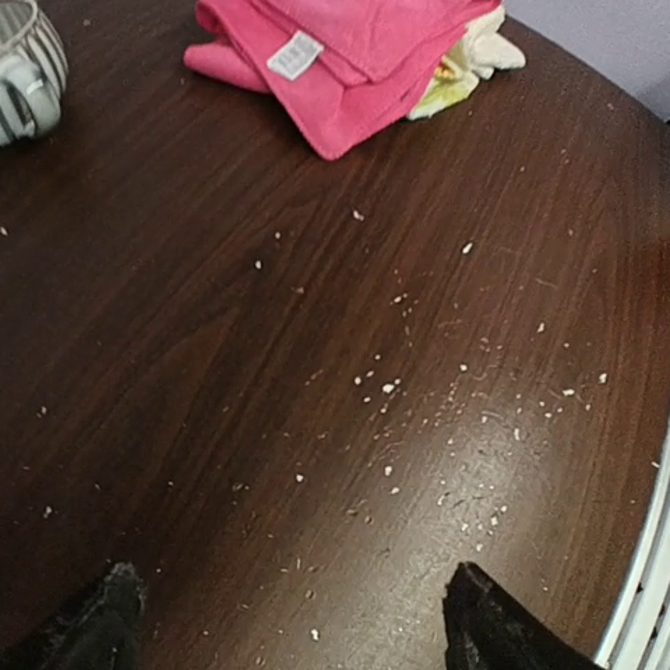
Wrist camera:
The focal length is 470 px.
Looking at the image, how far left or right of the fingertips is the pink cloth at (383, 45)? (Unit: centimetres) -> Right: 5.8 cm
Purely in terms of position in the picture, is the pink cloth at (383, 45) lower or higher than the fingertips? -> Higher
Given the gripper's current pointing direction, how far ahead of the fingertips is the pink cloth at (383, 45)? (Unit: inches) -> 9.5 in
